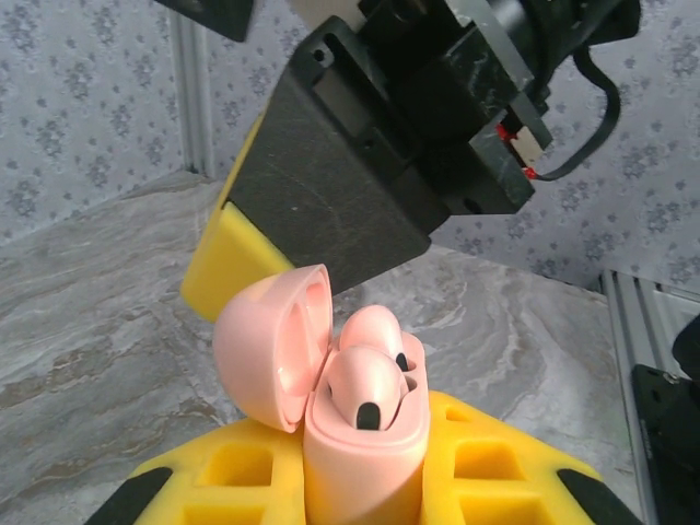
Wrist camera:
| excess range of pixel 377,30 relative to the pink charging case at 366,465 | 47 mm. |
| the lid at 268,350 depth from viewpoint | 57 mm. |
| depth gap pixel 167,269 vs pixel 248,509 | 459 mm. |
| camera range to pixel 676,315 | 547 mm. |
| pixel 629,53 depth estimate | 492 mm. |
